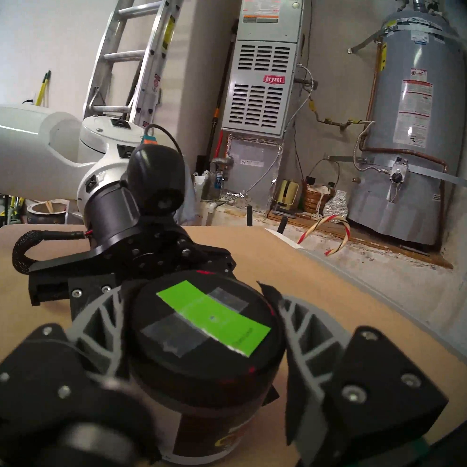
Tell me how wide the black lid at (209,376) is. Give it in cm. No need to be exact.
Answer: 6
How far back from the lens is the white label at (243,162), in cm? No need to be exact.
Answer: 150
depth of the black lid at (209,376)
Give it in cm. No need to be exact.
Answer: 7
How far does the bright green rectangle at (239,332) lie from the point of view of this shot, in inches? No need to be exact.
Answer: 3
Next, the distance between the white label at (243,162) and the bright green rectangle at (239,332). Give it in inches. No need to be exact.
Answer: 59
